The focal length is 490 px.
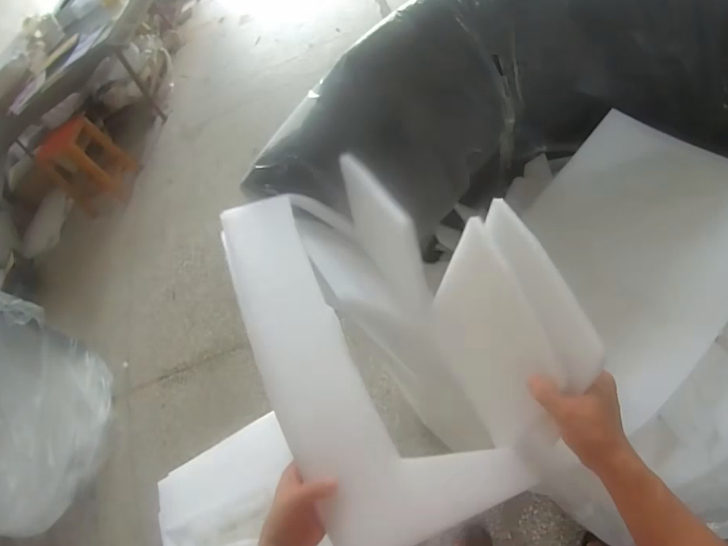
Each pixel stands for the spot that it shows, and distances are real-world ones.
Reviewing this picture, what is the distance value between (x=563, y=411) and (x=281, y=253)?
1.340 feet

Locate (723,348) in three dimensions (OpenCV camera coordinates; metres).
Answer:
(0.610, 0.121, 0.663)

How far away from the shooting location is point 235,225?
668mm

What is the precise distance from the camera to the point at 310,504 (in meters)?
0.474

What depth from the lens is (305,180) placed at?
0.738m

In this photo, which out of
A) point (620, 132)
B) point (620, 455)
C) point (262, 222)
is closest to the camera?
point (620, 455)

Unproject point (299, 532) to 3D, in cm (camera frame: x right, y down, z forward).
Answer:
(-8.2, 27.1, 46.7)

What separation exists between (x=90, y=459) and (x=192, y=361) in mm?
632

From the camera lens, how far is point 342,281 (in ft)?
2.100

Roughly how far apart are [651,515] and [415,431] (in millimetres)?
1151

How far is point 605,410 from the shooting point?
397mm

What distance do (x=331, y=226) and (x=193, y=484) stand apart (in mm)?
872

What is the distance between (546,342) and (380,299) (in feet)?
0.842

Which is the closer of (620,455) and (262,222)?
(620,455)

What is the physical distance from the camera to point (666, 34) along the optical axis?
784 millimetres

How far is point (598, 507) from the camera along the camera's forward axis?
1.797 ft

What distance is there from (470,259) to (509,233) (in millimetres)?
52

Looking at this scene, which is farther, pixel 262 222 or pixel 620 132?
pixel 620 132

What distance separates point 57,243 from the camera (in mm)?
2592

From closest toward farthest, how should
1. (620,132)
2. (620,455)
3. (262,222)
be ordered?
(620,455) < (262,222) < (620,132)

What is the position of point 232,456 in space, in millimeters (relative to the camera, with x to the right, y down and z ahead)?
(-387, 488, 1254)

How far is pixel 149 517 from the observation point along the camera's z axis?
1593 millimetres
